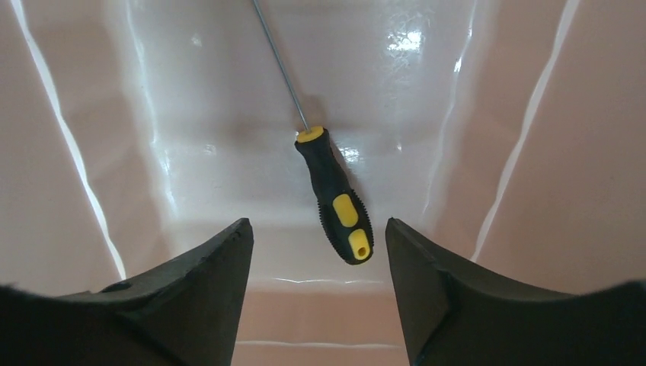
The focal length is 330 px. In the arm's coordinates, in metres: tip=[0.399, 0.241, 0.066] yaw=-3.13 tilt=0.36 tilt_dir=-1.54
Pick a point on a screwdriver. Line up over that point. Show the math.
Screwdriver: pixel (335, 200)
Spot straight below the gripper: (321, 201)
Gap right in the picture ≈ 0.007 m
Gap up in the picture ≈ 0.001 m
Picture right, in the arm's axes = (cos(yaw), sin(yaw)) = (cos(-3.13), sin(-3.13)) = (-1.000, -0.012)
Picture up, in the arm's axes = (-sin(yaw), cos(yaw)) = (0.012, -1.000)
Move = gap right × picture right + gap up × picture up = 0.007 × (-1.000, -0.012) + 0.001 × (0.012, -1.000) = (-0.007, -0.001) m
New position = tip + move = (0.399, 0.241) + (-0.007, -0.001) = (0.392, 0.240) m
Distance to move = √((-0.007)² + (-0.001)²) = 0.007 m
Lined up to begin with (within 0.02 m)? 0.007 < 0.02, so yes
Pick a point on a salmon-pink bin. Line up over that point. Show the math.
Salmon-pink bin: pixel (548, 152)
Spot straight below the gripper: (321, 201)
Gap right in the picture ≈ 0.084 m
Gap up in the picture ≈ 0.039 m
Picture right, in the arm's axes = (cos(yaw), sin(yaw)) = (cos(-3.13), sin(-3.13)) = (-1.000, -0.012)
Picture up, in the arm's axes = (-sin(yaw), cos(yaw)) = (0.012, -1.000)
Move = gap right × picture right + gap up × picture up = 0.084 × (-1.000, -0.012) + 0.039 × (0.012, -1.000) = (-0.084, -0.040) m
New position = tip + move = (0.399, 0.241) + (-0.084, -0.040) = (0.315, 0.201) m
Distance to move = √((-0.084)² + (-0.040)²) = 0.093 m
Lined up to begin with (within 0.02 m)? 0.093 ≥ 0.02, so no
